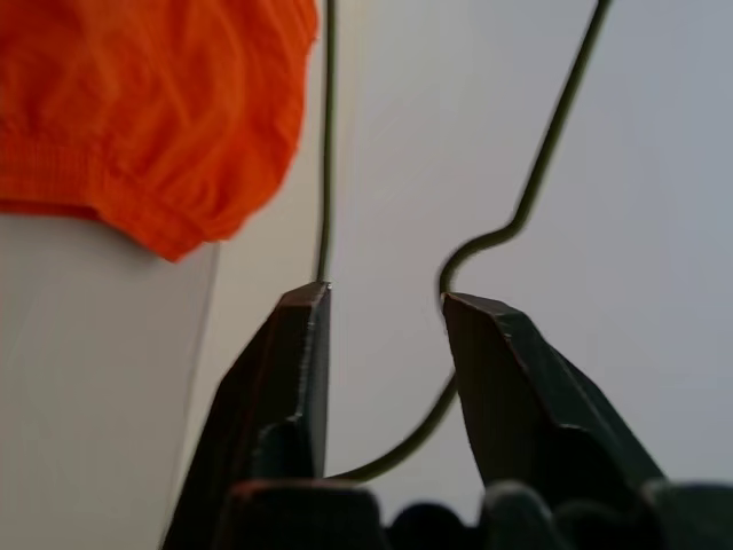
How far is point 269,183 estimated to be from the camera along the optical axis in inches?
13.18

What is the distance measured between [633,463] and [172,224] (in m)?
0.255

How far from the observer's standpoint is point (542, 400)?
6.4 centimetres

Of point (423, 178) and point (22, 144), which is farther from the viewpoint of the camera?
point (423, 178)

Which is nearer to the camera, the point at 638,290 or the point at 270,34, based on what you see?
the point at 270,34

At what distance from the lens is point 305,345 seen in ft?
0.228

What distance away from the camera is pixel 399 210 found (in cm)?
73.7

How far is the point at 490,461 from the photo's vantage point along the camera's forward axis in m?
0.076

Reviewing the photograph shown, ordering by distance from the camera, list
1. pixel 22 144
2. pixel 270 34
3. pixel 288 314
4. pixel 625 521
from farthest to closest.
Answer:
1. pixel 270 34
2. pixel 22 144
3. pixel 288 314
4. pixel 625 521

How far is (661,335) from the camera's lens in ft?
2.000

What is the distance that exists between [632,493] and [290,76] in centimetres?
33.2

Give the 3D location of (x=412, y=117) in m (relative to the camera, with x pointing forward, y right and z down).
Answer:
(0.757, 0.087, -0.264)

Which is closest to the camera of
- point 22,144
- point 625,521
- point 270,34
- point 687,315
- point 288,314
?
point 625,521

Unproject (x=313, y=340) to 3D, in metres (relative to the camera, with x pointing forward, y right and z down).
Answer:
(0.071, -0.008, 0.010)

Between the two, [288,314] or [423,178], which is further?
[423,178]

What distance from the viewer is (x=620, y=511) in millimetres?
61

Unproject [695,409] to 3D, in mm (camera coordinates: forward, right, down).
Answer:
(597, 448, 181)

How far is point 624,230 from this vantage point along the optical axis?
62.3 centimetres

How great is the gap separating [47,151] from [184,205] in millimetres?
77

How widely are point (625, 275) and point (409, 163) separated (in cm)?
36.4

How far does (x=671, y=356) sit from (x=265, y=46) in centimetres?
63.1

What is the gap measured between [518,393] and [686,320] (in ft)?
2.237

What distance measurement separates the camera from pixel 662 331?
61.0 cm
